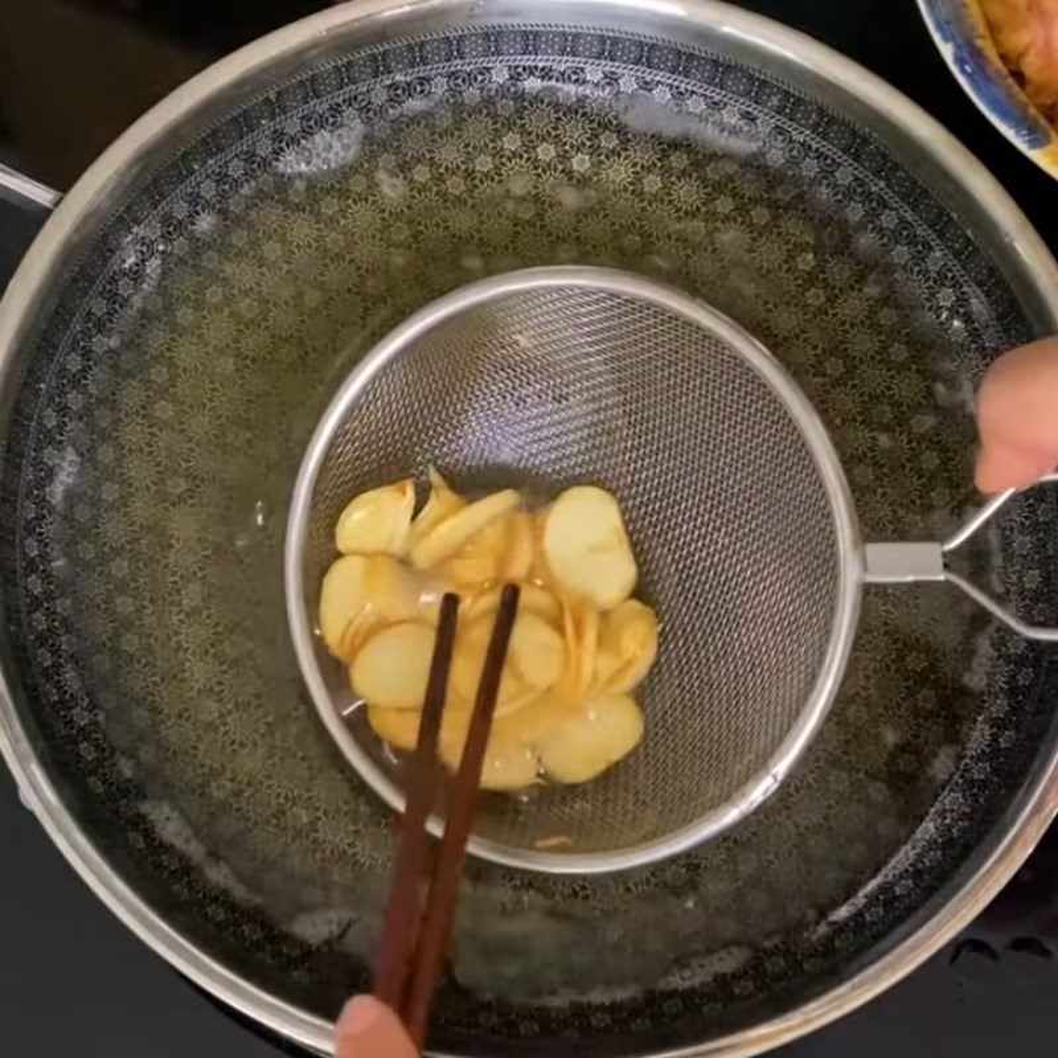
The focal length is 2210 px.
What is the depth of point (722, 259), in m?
0.589
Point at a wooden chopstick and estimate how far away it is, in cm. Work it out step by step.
Location: (414, 824)
Edge pixels: (390, 1003), (450, 594)
Size in the image = sqrt((450 - 390)**2 + (1003 - 594)**2) = 413 px
Physical size ~ 9.7 cm
Depth = focal length * physical size / size in the image = 2210 * 9.7 / 413 = 51.9 cm
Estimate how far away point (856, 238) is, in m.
0.581
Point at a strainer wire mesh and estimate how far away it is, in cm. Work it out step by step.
Location: (684, 521)
Edge pixels: (467, 288), (774, 786)
Size in the image = sqrt((774 - 467)**2 + (786 - 288)**2) = 585 px
Physical size ~ 15.6 cm
Depth = focal length * physical size / size in the image = 2210 * 15.6 / 585 = 58.9 cm
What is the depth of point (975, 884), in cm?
54.8
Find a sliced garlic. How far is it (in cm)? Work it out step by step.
Location: (589, 546)
Edge pixels: (570, 488), (611, 609)
Size in the image = sqrt((611 - 570)**2 + (609 - 488)**2) = 128 px
Physical size ~ 3.3 cm
Depth = focal length * physical size / size in the image = 2210 * 3.3 / 128 = 57.0 cm
